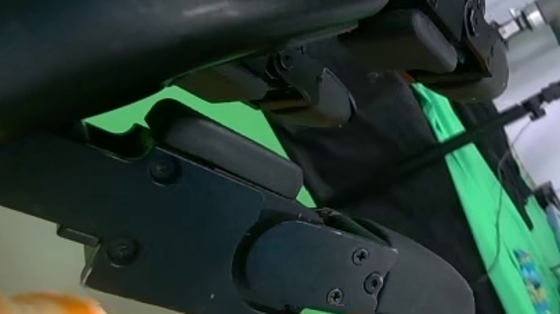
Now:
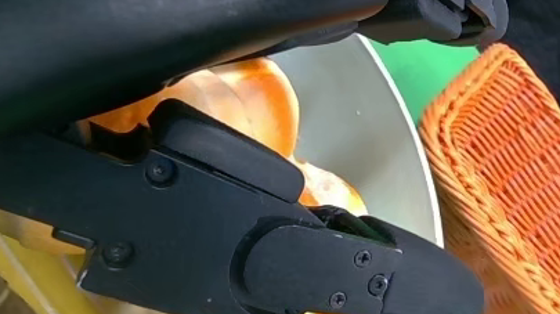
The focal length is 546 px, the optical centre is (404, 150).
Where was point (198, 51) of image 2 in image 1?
on the gripper
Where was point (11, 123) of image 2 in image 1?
on the gripper
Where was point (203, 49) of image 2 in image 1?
on the gripper
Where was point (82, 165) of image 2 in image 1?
on the gripper
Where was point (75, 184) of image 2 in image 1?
on the gripper
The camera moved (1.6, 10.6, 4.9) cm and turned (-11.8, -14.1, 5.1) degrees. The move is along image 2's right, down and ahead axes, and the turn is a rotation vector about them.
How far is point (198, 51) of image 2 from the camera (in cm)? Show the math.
In image 1: it moves with the camera, so can't triangulate
Estimated depth ≈ 6.5 cm
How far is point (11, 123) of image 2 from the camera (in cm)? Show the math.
In image 1: it moves with the camera, so can't triangulate
Estimated depth ≈ 5.7 cm
